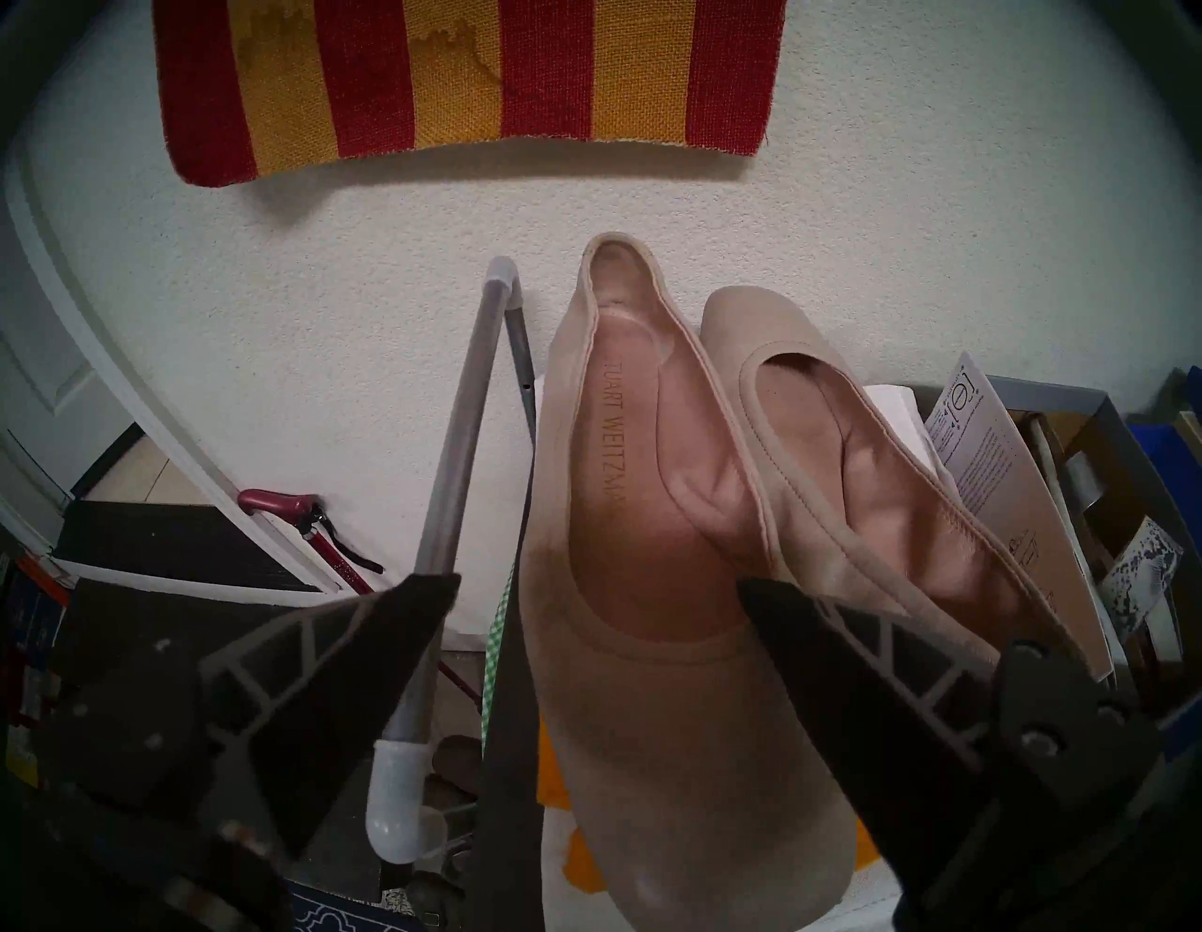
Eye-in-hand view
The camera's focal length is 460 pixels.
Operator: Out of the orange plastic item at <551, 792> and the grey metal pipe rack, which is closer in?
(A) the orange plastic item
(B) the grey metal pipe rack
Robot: (A)
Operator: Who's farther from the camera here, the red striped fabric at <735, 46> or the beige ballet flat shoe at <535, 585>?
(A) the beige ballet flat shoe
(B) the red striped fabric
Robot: (B)
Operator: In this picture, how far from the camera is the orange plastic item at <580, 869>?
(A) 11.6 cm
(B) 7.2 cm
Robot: (A)
